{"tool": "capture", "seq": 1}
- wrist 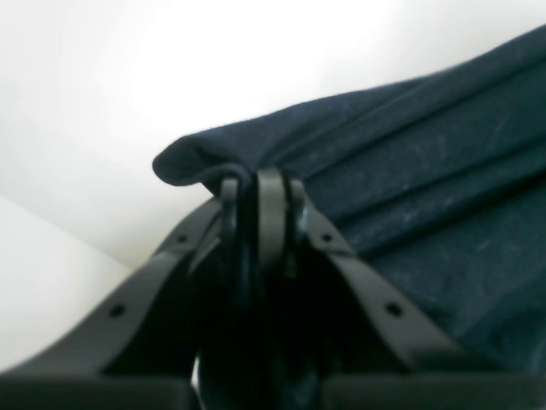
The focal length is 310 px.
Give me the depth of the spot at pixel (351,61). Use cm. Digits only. 52.5
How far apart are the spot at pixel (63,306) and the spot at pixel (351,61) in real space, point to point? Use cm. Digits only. 72.0
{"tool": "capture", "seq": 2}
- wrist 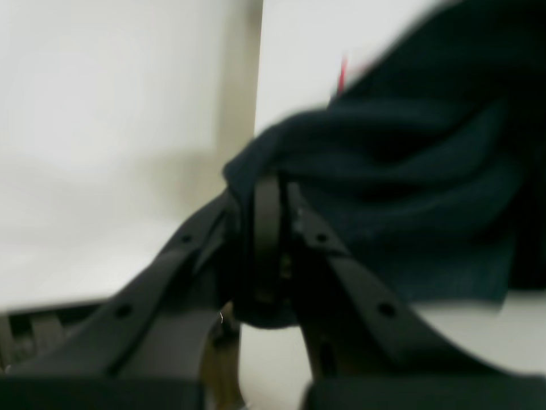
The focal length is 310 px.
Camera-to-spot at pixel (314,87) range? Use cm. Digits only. 45.2
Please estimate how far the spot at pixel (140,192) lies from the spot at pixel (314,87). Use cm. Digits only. 31.9
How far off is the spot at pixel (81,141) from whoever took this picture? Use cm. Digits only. 43.0
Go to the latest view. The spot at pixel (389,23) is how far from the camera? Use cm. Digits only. 40.2
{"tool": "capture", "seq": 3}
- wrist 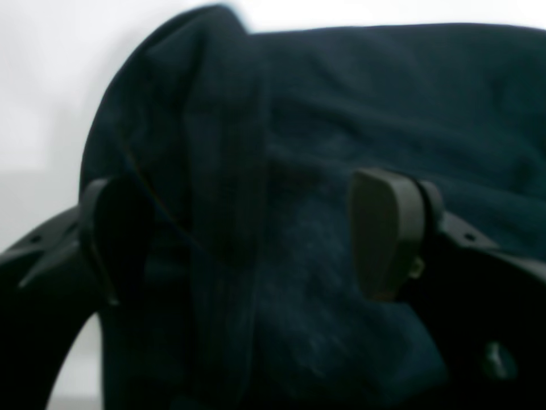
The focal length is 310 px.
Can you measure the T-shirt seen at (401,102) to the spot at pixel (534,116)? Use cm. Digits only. 6.5
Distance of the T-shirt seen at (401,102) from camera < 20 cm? Yes.
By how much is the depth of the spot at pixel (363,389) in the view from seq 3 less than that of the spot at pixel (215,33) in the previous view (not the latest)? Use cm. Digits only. 41.7
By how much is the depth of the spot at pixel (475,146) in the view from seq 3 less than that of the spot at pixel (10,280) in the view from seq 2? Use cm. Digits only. 26.4
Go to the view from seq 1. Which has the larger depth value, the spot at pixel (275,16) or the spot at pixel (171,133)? spot at pixel (171,133)
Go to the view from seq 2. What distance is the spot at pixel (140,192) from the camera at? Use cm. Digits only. 49.9
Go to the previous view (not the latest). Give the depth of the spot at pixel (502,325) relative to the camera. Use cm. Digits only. 29.8
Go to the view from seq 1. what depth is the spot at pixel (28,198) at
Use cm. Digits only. 60.0
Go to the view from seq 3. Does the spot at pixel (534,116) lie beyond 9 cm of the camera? Yes.
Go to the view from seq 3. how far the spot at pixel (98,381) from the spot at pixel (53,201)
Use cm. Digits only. 8.7
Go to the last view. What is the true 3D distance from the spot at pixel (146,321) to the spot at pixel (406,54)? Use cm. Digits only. 16.3
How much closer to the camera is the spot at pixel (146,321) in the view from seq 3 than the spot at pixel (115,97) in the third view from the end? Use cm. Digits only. 37.6
